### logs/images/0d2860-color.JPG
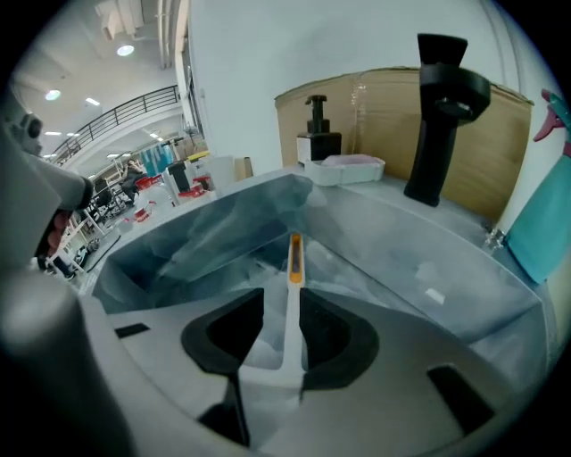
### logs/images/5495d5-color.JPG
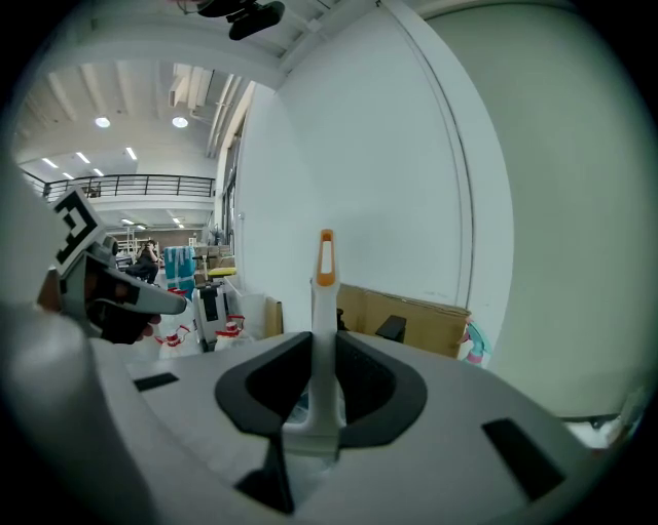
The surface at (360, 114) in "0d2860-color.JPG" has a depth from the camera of 199 mm.
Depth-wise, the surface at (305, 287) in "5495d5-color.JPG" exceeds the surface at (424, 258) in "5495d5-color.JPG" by 389 mm.
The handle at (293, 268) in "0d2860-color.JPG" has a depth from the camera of 204 mm.
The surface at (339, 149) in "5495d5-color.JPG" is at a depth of 569 mm.
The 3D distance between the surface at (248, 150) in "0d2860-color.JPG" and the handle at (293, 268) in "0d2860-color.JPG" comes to 723 mm.
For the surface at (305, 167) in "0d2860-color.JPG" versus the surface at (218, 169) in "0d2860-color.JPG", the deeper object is the surface at (218, 169) in "0d2860-color.JPG".
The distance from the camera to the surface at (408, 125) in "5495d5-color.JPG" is 364 mm.
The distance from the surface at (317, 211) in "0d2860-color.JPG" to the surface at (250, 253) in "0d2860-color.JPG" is 152 mm.
